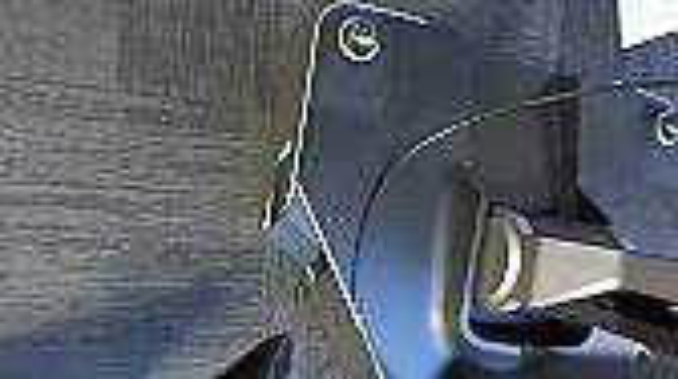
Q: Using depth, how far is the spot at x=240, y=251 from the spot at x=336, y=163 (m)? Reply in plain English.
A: A straight line from the spot at x=240, y=251 to the spot at x=336, y=163 would be 0.337 meters long.
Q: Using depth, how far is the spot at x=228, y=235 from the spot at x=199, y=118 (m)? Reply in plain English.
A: A straight line from the spot at x=228, y=235 to the spot at x=199, y=118 would be 0.220 meters long.
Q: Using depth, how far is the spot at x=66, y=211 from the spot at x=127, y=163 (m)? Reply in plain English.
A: A straight line from the spot at x=66, y=211 to the spot at x=127, y=163 would be 0.123 meters long.
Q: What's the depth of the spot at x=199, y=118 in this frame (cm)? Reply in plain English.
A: Relative to the camera, the spot at x=199, y=118 sits at a depth of 65.5 centimeters.
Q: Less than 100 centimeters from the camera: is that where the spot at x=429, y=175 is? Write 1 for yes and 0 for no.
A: 1
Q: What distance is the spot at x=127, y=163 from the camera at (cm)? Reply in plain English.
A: Relative to the camera, the spot at x=127, y=163 sits at a depth of 62.3 centimeters.
